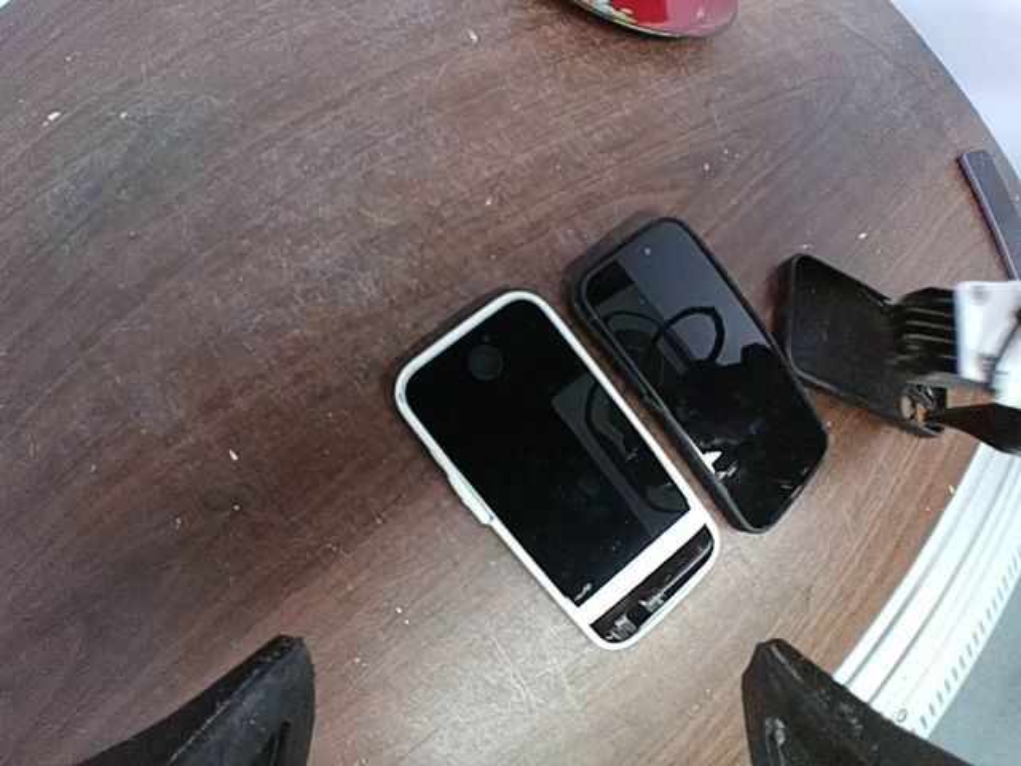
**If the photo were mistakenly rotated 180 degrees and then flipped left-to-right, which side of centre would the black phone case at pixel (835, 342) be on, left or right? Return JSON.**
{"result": "right"}

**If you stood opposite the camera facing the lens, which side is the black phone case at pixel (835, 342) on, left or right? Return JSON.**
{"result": "left"}

